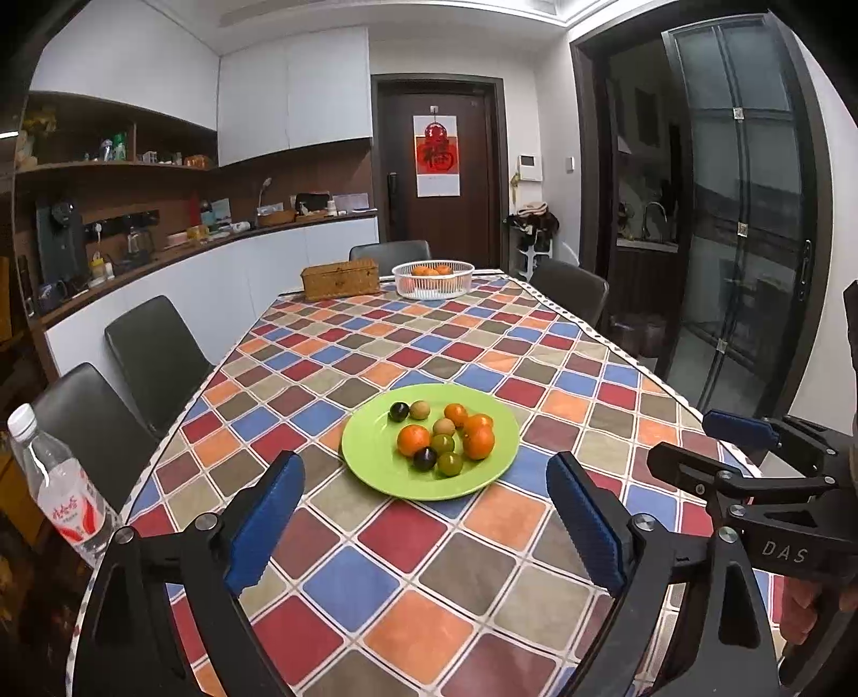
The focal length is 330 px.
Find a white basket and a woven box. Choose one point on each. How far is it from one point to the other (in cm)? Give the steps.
White basket: at (433, 280), depth ≈ 90.7 cm
Woven box: at (341, 279), depth ≈ 100.7 cm
Offset across the image ≈ 29.3 cm
Depth offset = 100.7 - 90.7 = 10.0 cm
Distance = √(offset across the image² + depth offset²) = √(29.3² + 10.0²) = 31.0 cm
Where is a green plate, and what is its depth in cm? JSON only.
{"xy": [376, 467], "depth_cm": 36.0}
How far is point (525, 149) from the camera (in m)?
2.010
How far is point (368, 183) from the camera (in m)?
1.984
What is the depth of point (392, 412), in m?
0.440
